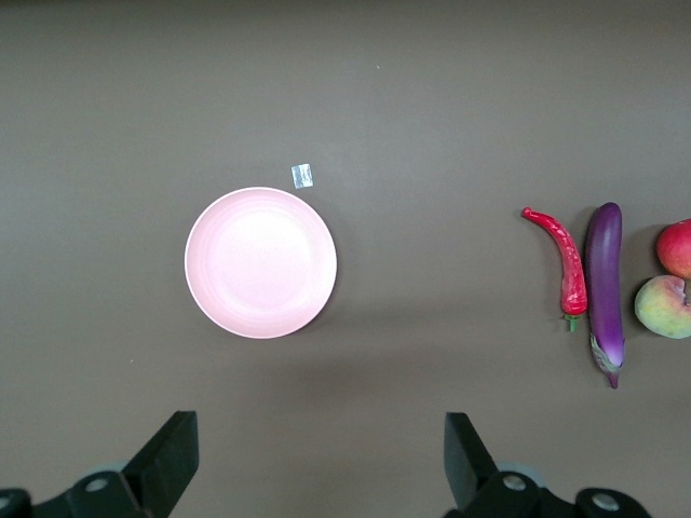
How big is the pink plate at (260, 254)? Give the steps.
True size ≈ 19.4 cm
Edge pixels: (186, 254), (335, 271)
Size in the image = √((335 − 186)² + (271 − 254)²) = 150 px
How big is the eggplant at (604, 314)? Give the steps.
True size ≈ 23.0 cm
Edge pixels: (602, 205), (606, 377)
Size in the image = √((606 − 602)² + (377 − 205)²) = 172 px
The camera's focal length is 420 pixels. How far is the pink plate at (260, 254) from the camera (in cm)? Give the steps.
Distance from the camera = focal length × true size ÷ size in the image = 420 × 19.4 ÷ 150 = 54.3 cm
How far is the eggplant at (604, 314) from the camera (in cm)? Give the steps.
Distance from the camera = focal length × true size ÷ size in the image = 420 × 23.0 ÷ 172 = 56.2 cm
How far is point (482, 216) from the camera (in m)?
0.560
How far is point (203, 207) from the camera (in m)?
0.560
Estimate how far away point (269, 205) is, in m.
0.549
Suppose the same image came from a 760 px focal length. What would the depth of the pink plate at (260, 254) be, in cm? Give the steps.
Distance from the camera = focal length × true size ÷ size in the image = 760 × 19.4 ÷ 150 = 98.3 cm
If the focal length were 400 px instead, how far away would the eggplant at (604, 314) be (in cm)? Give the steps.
Distance from the camera = focal length × true size ÷ size in the image = 400 × 23.0 ÷ 172 = 53.5 cm
